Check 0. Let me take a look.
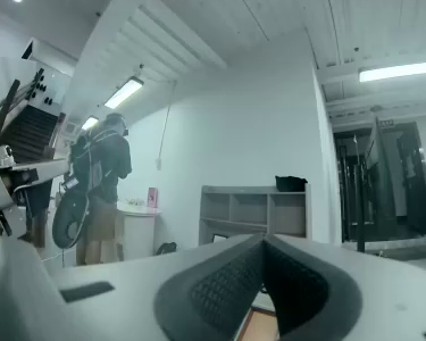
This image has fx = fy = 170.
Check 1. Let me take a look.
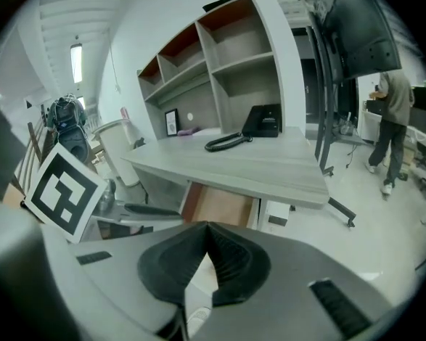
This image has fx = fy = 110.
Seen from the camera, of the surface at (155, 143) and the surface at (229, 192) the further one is the surface at (155, 143).
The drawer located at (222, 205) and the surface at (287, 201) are 21 cm apart.
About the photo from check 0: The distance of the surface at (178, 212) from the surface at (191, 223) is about 23 cm.
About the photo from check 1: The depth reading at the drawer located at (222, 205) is 31 cm.
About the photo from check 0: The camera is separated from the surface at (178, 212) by 192 cm.
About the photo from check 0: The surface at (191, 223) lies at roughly 176 cm from the camera.
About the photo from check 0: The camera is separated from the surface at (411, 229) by 193 cm.
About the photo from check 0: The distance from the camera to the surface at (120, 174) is 158 cm.
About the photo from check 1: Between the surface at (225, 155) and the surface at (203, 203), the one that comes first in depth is the surface at (225, 155).
